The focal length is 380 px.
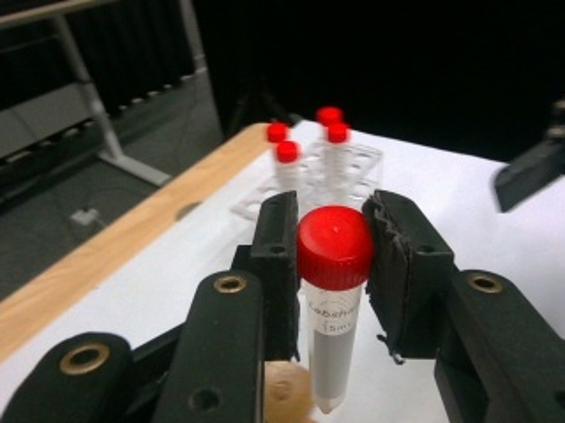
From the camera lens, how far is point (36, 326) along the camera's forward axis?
1.275 ft

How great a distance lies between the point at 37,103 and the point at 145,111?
772 mm

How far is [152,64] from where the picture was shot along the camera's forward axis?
7.574 ft

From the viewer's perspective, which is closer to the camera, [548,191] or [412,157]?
[548,191]

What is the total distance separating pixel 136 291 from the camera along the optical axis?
383 mm

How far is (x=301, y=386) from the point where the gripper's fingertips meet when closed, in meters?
0.126

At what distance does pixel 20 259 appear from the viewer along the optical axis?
1.361 m

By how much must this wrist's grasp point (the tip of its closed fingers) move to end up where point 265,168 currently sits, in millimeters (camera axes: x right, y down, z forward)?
(-37, -67, 421)

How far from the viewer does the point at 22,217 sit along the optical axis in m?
1.561

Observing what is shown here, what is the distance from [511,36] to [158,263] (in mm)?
776

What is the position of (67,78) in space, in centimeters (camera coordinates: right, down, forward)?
(-102.2, -63.7, 186.4)

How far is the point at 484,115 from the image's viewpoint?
33.14 inches

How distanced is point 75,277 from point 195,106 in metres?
1.947

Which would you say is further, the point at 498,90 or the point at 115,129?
the point at 115,129

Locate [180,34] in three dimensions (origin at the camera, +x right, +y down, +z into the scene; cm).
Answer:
(-62.6, -109.9, 239.6)

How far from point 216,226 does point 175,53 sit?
2280 millimetres

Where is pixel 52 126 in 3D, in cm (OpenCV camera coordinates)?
(-94.1, -35.1, 160.1)

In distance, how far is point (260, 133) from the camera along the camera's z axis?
0.656 meters

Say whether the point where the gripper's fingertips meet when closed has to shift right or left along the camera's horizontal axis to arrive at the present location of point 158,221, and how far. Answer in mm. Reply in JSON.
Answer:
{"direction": "left", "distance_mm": 174}

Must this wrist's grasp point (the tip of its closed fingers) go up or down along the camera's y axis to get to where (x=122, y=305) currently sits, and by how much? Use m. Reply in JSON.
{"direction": "down", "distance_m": 0.082}

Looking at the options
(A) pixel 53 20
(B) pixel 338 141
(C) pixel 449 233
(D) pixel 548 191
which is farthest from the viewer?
(A) pixel 53 20

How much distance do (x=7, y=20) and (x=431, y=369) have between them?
59.16 inches

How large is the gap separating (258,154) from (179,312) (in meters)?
0.313

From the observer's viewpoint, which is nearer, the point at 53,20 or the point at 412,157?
the point at 412,157

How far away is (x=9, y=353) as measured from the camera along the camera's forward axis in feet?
1.206

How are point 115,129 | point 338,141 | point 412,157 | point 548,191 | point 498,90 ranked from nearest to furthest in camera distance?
point 338,141, point 548,191, point 412,157, point 498,90, point 115,129

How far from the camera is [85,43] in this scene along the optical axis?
1.965 metres
